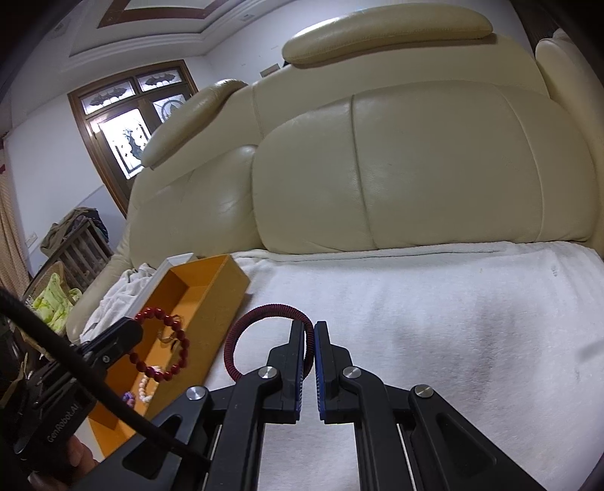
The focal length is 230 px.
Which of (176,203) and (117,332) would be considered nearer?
(117,332)

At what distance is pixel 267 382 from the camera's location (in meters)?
0.073

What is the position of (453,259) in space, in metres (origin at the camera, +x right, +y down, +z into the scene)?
(0.192, -0.009, 0.257)

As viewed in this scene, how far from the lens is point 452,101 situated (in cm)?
22.4

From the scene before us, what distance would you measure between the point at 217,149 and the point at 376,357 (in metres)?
0.635

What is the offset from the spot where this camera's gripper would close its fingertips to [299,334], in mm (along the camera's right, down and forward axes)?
(-4, -4, -20)

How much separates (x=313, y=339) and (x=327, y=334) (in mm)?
11

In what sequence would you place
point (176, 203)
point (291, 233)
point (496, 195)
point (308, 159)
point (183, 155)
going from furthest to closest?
point (183, 155) > point (176, 203) > point (291, 233) > point (308, 159) > point (496, 195)

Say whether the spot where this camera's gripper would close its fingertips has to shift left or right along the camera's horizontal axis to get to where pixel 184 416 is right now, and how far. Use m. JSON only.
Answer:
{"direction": "left", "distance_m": 0.038}

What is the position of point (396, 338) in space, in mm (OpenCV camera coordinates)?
(91, 72, 210)

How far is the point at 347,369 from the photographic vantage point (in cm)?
8.0

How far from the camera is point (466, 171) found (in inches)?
9.10

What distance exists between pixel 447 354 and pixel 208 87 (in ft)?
2.668

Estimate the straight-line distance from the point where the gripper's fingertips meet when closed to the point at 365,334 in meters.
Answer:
0.122

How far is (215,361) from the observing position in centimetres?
27.2

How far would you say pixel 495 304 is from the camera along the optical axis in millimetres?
183

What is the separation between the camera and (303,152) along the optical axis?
1.172 feet

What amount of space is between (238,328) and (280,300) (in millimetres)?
199

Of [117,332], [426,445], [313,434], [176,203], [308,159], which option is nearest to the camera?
[426,445]

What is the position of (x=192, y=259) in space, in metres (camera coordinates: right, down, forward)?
(-0.258, -0.015, 0.487)

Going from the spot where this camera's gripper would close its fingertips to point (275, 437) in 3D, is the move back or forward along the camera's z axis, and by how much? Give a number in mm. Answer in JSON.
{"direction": "forward", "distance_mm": 41}

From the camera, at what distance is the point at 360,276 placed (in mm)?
301

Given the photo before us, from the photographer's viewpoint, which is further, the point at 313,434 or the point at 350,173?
the point at 350,173

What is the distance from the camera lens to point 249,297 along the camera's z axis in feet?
1.171

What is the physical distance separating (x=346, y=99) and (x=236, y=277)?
0.352 meters

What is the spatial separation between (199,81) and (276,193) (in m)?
4.394

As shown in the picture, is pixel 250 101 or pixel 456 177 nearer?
pixel 456 177
